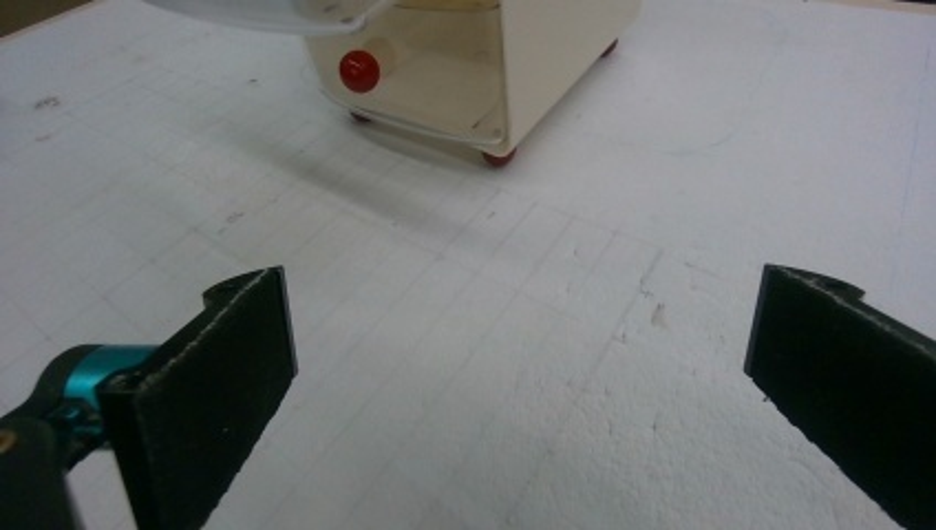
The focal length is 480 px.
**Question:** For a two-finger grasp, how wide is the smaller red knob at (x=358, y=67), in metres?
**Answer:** 0.016 m wide.

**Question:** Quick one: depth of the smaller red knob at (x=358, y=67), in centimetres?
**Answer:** The depth is 20.0 cm.

